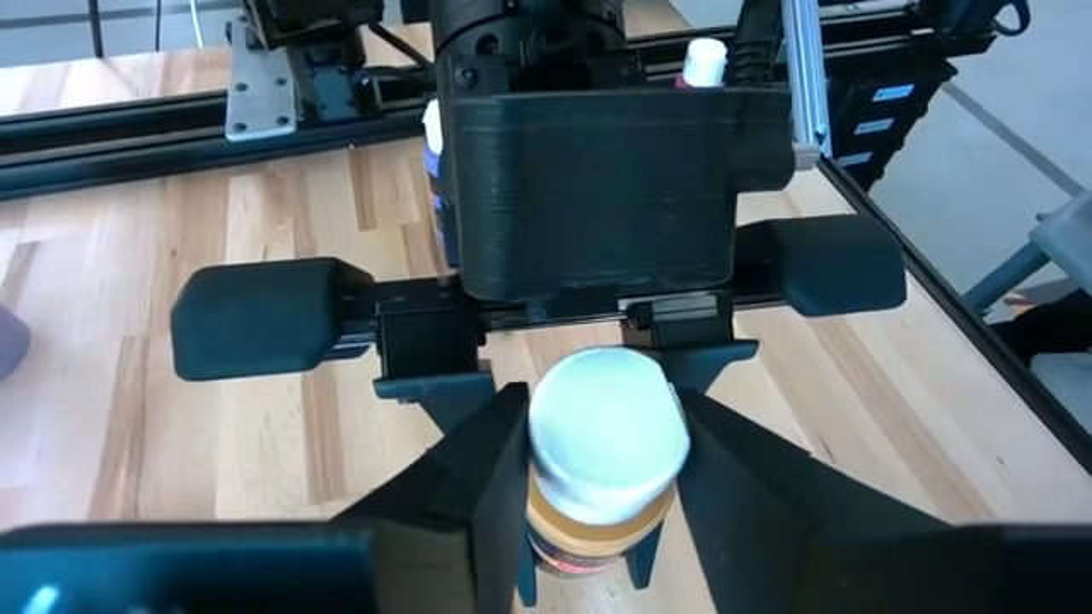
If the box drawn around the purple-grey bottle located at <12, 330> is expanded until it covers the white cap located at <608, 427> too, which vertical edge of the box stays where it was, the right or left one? left
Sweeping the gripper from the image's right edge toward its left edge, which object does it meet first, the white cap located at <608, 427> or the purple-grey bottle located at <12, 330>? the white cap
